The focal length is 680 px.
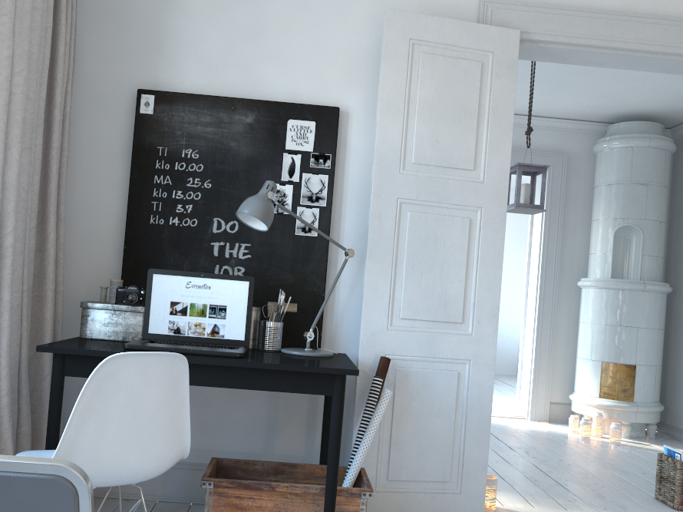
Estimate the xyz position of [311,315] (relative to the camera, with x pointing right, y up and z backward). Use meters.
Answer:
(-0.14, -0.28, -3.18)

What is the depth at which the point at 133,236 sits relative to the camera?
3140mm

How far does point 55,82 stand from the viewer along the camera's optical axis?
2.90 metres

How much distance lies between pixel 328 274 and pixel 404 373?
0.59 metres

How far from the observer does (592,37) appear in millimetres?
3363

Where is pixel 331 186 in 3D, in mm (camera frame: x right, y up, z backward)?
(-46, 328, -3219)

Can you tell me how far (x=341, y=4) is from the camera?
131 inches

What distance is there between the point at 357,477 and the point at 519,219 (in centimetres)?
822

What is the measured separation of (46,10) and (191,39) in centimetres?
69

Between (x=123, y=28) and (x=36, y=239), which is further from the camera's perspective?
(x=123, y=28)

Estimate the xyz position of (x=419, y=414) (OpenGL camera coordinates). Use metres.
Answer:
(0.36, -0.73, -3.12)

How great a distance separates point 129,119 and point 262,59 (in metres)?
0.69

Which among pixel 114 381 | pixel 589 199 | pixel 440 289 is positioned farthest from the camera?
pixel 589 199

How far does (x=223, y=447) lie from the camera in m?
3.18

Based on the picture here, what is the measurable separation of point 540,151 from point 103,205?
4.45 meters

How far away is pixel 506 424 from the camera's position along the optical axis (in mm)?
6004

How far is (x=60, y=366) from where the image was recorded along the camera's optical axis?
2432 millimetres

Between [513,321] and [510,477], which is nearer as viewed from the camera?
[510,477]

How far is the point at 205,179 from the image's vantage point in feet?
10.4

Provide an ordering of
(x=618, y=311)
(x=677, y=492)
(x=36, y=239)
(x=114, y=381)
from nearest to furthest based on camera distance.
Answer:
(x=114, y=381), (x=36, y=239), (x=677, y=492), (x=618, y=311)

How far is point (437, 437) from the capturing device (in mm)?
3134

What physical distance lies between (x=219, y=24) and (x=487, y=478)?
8.51ft

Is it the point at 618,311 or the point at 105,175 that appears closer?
the point at 105,175
